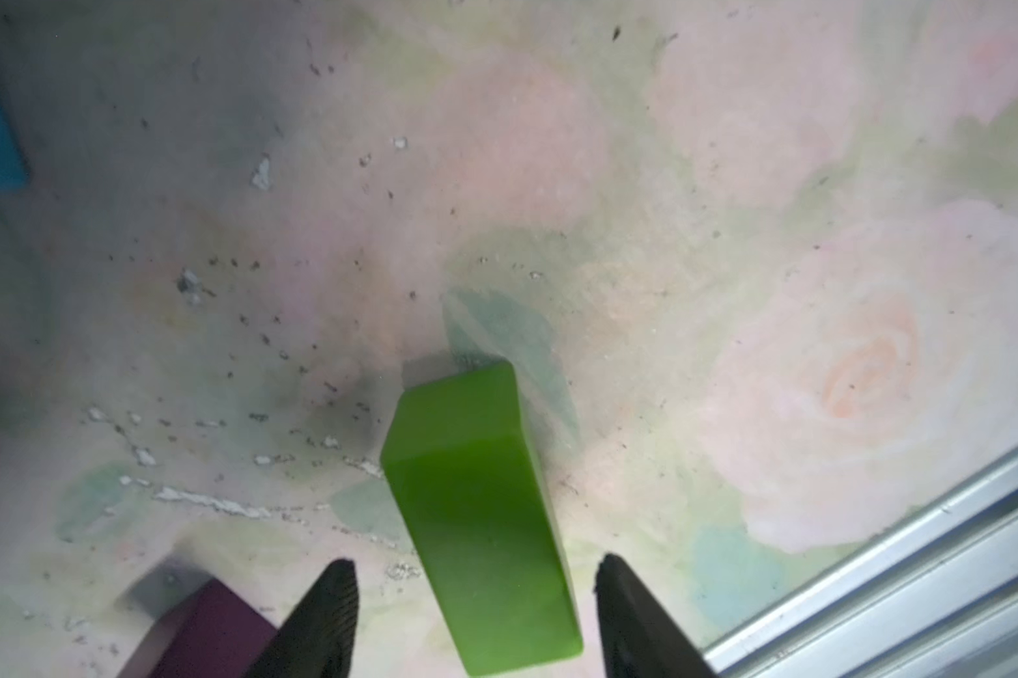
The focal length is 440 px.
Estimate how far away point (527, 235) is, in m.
0.098
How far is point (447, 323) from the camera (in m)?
0.105
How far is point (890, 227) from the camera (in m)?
0.097
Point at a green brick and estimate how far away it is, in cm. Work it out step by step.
Location: (460, 457)
Opposite edges: (414, 542), (547, 506)
Apparent size = √((547 − 414)² + (542 − 506)²) = 138 px
Real size ≈ 2.8 cm
Distance = focal length × real size / apparent size = 440 × 2.8 / 138 = 8.9 cm
